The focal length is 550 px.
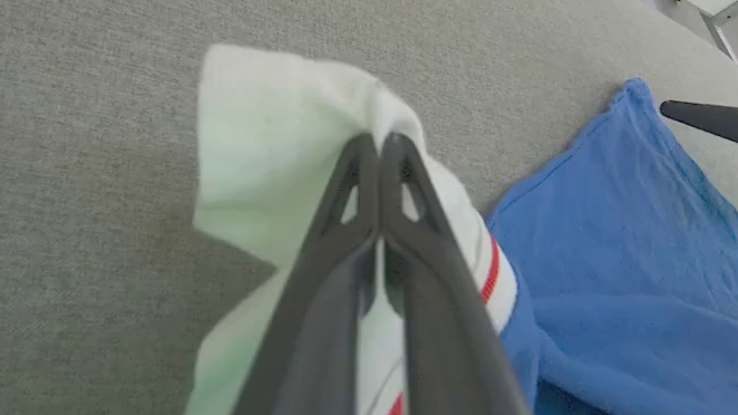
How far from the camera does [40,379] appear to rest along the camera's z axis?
0.465ft

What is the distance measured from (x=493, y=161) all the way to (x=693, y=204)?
17.3cm

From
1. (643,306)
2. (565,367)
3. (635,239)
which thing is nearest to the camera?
(565,367)

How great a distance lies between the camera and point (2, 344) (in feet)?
0.455

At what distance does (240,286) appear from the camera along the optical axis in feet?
0.574

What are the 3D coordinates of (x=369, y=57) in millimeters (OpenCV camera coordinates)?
(0, -68, 238)

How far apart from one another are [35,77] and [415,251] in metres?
0.141

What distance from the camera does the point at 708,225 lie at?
13.81 inches

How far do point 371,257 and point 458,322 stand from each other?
19 mm

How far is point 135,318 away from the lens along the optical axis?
0.514 ft

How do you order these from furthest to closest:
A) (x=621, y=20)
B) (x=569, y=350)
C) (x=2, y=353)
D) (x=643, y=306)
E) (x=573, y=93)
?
(x=621, y=20), (x=573, y=93), (x=643, y=306), (x=569, y=350), (x=2, y=353)

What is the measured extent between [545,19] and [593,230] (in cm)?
15.8

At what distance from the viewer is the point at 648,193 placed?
1.064ft

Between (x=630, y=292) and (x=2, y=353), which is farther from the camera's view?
(x=630, y=292)

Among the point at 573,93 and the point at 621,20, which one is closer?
the point at 573,93

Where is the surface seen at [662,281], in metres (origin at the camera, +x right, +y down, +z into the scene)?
(0.152, 0.037, 0.292)

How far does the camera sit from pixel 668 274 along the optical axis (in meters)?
0.298

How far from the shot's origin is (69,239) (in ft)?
0.498

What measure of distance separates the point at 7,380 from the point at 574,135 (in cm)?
28.3

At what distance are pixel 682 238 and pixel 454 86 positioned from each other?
17.1 cm

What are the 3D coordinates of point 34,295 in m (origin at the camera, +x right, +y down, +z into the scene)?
(-0.088, 0.023, 0.145)

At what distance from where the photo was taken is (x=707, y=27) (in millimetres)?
1551

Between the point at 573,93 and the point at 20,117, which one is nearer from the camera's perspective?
the point at 20,117
